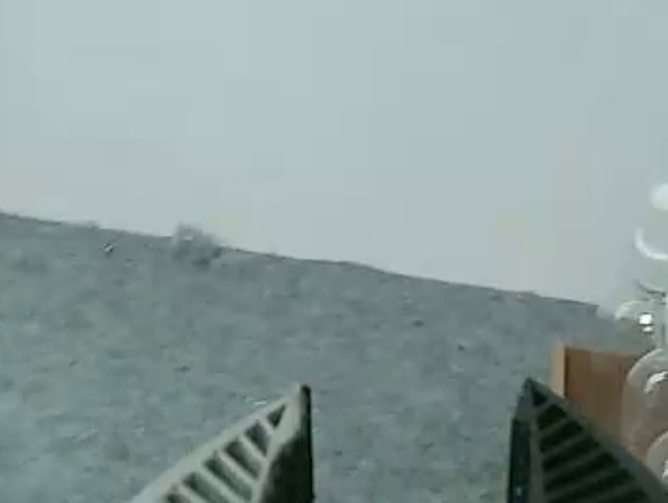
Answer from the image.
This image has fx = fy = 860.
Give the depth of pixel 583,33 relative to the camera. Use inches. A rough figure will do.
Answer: around 18 inches
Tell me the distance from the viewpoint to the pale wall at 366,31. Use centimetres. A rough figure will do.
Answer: around 49 centimetres
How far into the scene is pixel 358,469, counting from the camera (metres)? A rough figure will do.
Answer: around 0.40 metres
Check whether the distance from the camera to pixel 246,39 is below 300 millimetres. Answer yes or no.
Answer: no
